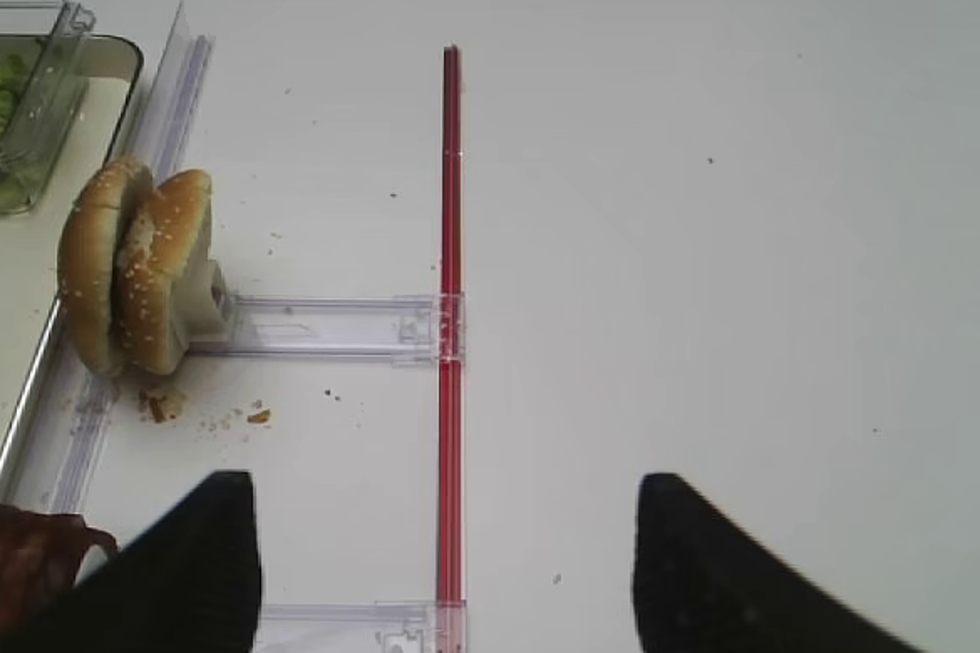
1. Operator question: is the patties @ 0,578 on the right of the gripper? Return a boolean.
False
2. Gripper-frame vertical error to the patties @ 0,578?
Down 10.2 cm
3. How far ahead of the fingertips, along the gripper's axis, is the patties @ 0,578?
11.5 cm
